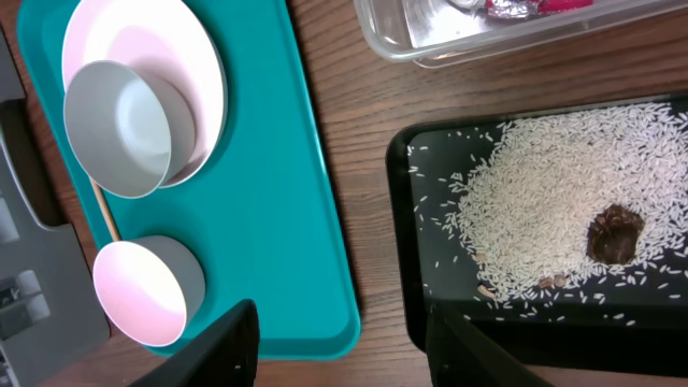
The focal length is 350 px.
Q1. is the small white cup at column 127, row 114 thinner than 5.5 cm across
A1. No

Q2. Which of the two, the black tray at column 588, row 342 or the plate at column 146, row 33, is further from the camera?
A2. The plate

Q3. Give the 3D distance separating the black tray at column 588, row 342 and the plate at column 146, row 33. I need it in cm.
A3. 46.0 cm

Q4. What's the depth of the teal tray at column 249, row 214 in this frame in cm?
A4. 34.6 cm

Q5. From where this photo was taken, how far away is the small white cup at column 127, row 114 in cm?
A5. 35.1 cm

